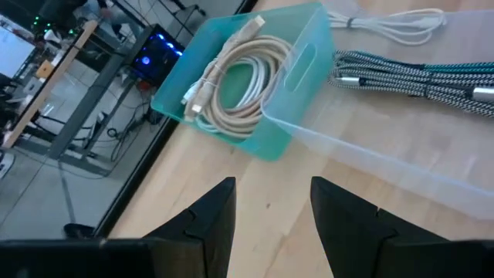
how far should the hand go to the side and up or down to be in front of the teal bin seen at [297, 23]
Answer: Move 5.0 cm right and 8.8 cm up to align with the teal bin.
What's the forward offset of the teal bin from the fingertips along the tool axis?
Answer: Approximately 24.9 cm.
